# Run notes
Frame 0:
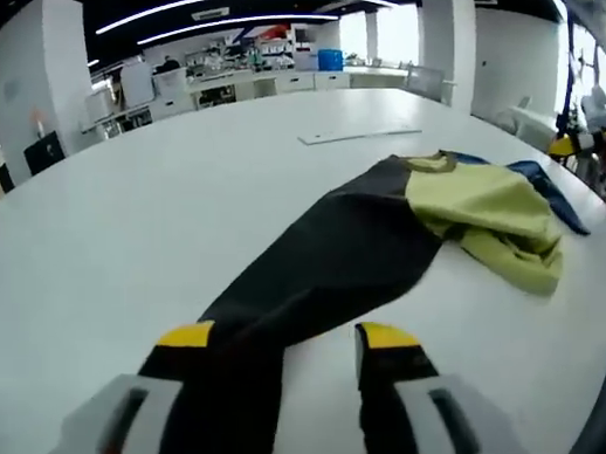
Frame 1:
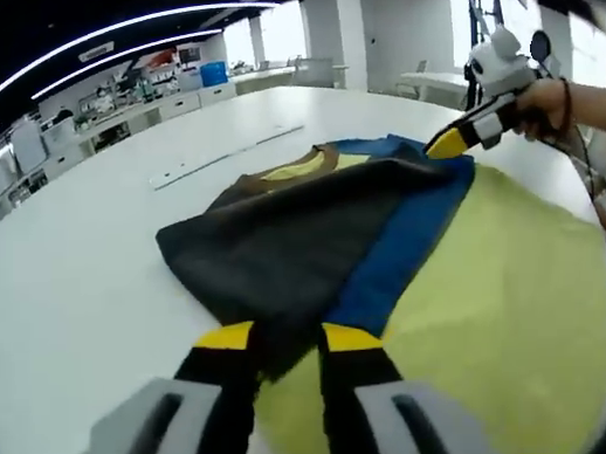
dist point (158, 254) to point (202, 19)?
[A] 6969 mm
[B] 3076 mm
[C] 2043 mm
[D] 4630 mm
[A] 6969 mm
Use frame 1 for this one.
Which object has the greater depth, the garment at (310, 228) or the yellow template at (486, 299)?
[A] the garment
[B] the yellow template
[A] the garment
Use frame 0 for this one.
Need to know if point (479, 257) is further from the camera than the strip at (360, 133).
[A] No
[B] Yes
[A] No
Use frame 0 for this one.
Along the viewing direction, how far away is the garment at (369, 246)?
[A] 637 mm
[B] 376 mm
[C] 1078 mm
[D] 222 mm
[D] 222 mm
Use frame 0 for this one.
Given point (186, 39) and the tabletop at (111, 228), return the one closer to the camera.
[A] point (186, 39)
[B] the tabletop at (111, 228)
[B] the tabletop at (111, 228)
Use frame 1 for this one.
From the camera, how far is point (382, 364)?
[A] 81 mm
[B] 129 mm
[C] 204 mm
[A] 81 mm
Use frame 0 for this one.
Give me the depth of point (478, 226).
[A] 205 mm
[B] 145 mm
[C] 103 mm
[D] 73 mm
[A] 205 mm
